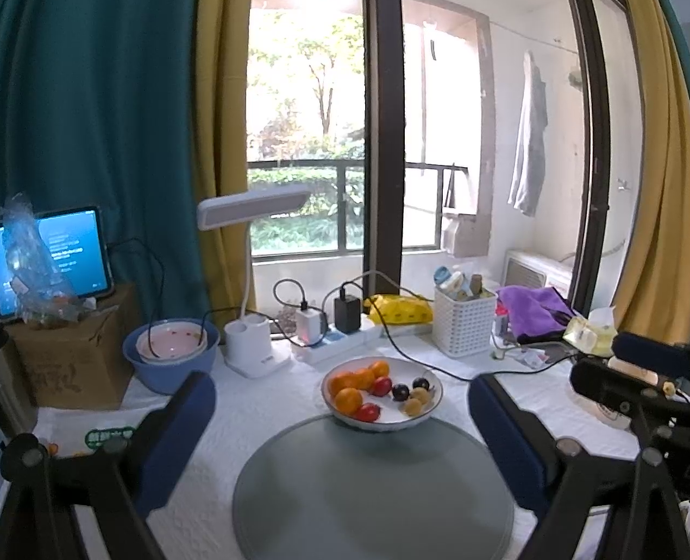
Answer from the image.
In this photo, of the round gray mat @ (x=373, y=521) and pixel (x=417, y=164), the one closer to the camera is the round gray mat @ (x=373, y=521).
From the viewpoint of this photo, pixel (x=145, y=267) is 560 millimetres away.
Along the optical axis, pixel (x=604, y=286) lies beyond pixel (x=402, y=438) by 756 millimetres.
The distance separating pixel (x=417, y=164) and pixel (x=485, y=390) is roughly 2356 millimetres.
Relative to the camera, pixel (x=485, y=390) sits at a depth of 98 millimetres.
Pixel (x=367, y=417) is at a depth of 408 millimetres.
